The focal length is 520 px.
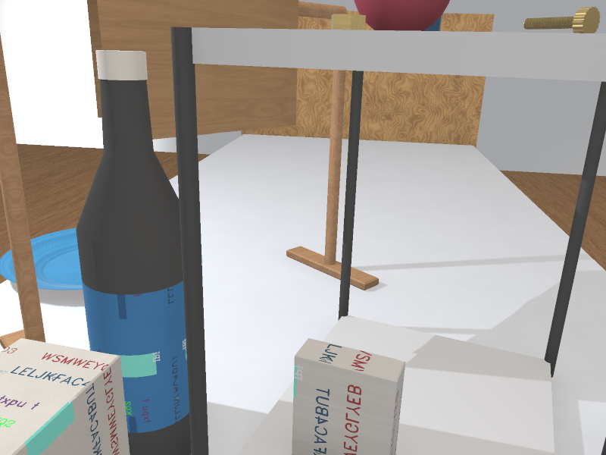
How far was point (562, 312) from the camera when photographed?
50.1cm

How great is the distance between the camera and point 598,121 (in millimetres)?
445

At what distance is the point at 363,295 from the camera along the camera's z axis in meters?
0.690

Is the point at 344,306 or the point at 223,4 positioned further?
the point at 344,306

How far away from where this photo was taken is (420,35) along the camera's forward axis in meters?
0.212

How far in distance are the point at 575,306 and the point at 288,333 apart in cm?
38.1

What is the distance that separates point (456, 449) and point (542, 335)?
0.858ft

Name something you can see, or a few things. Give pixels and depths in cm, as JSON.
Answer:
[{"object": "bottle", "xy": [136, 263], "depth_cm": 33.5}, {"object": "nut", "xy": [348, 22], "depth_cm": 25.5}, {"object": "bolt", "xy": [578, 23], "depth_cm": 21.8}]

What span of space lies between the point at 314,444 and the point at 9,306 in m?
0.449

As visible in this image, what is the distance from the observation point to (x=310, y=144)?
1798 mm

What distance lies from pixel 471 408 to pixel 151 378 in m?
0.271

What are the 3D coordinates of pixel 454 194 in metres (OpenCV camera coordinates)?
(0.351, -0.076, 1.206)

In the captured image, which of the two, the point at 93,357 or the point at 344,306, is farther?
the point at 344,306

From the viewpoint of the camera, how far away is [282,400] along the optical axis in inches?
17.82

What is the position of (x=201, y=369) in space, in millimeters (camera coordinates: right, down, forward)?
(-61, 85, 311)

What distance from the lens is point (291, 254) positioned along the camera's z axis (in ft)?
2.628

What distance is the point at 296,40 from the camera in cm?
23.3

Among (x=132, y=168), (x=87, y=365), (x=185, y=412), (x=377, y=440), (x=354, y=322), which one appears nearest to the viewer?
(x=87, y=365)
